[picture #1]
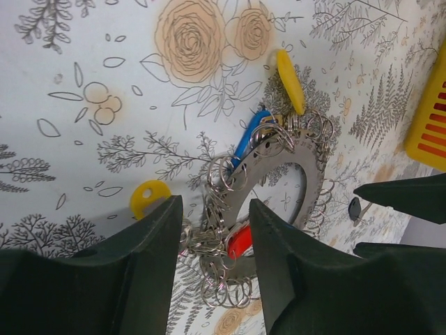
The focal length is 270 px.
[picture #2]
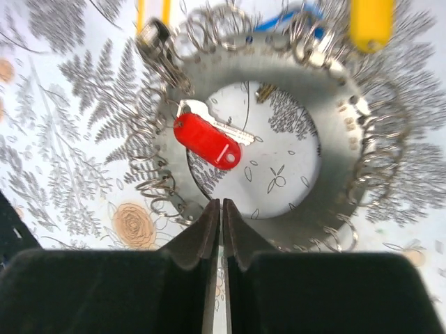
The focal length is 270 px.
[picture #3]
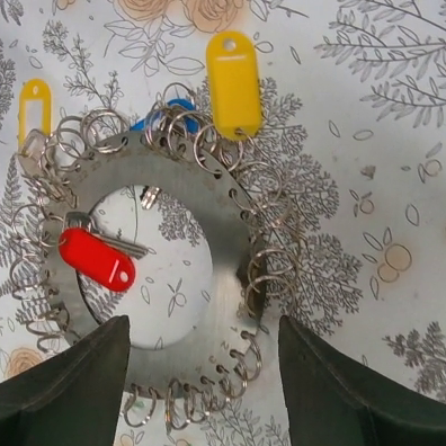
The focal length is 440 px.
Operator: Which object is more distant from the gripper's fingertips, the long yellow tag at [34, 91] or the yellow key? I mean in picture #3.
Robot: long yellow tag
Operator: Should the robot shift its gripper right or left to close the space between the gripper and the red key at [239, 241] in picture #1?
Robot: right
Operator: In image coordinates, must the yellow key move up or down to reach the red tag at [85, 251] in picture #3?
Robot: down
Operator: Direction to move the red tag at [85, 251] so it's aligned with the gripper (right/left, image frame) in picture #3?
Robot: right
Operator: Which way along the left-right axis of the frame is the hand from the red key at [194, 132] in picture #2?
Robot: right
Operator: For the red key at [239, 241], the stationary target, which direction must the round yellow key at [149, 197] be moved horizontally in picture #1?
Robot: right
